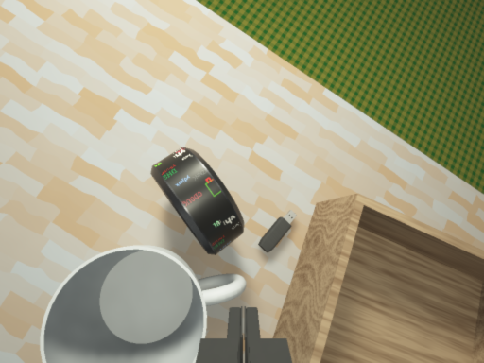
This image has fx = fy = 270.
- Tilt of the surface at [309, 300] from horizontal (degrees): 90
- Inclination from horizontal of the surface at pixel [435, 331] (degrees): 0
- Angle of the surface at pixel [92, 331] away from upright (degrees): 5
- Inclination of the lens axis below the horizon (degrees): 74
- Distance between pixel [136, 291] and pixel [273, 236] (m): 0.129
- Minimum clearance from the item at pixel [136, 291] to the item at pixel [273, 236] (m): 0.042
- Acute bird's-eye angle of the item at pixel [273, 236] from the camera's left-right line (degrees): 48
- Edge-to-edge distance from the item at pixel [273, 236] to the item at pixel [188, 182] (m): 0.034
